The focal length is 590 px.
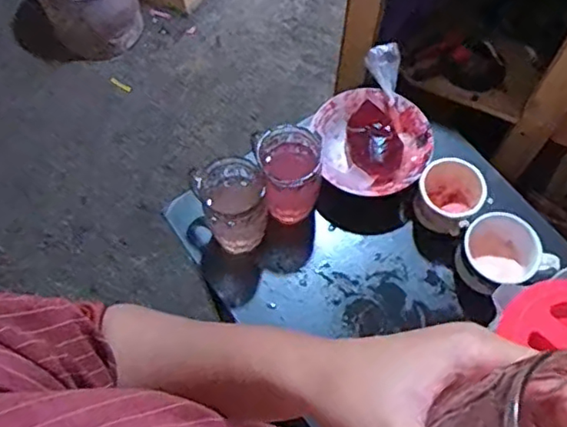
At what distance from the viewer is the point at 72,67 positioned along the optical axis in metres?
1.91

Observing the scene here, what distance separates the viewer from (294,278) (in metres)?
0.74

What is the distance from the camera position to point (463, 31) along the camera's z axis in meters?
0.89

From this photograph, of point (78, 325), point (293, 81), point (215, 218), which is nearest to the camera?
point (78, 325)

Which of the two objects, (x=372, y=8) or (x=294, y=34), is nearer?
(x=372, y=8)

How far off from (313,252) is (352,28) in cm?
34.0

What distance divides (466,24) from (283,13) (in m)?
1.16

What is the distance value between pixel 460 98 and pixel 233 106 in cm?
100.7

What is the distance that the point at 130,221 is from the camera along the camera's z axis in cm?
166.6

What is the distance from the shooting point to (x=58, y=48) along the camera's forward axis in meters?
1.85

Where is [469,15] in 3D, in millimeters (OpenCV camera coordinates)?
(275, -294, 877)

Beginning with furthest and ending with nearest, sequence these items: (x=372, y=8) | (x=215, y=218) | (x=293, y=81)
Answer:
(x=293, y=81), (x=372, y=8), (x=215, y=218)

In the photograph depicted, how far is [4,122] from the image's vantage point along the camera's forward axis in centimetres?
194.6

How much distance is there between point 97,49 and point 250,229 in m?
1.38

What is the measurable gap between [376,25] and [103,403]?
70.6cm

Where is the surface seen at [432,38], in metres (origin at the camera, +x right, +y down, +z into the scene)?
(0.227, -0.266, 0.898)

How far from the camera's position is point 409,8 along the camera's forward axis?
2.884ft

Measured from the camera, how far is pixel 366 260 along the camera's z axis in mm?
762

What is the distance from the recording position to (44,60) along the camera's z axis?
6.232 ft

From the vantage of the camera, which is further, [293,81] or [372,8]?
[293,81]

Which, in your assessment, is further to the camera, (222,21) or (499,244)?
(222,21)

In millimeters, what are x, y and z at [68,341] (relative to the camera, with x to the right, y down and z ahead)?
(-126, 75, 347)

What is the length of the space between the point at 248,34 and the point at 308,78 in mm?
267
